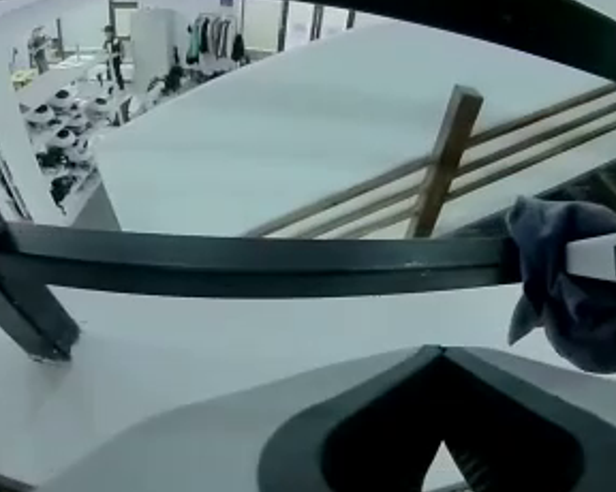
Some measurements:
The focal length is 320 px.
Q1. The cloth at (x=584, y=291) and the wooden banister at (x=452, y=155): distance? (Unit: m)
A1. Best guess: 1.66 m.

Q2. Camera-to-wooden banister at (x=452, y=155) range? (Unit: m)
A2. The camera is 1.62 m from the wooden banister at (x=452, y=155).

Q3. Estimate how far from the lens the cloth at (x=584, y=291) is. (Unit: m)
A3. I'd estimate 0.17 m.

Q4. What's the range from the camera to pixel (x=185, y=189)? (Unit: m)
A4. Its depth is about 1.99 m.

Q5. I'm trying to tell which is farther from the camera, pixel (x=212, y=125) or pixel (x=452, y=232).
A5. The more distant is pixel (x=452, y=232).

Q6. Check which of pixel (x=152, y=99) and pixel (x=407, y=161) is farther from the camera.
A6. The farther one is pixel (x=152, y=99).

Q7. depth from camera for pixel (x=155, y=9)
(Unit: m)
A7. About 5.90 m.

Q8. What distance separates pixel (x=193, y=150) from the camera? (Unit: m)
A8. About 1.80 m from the camera.

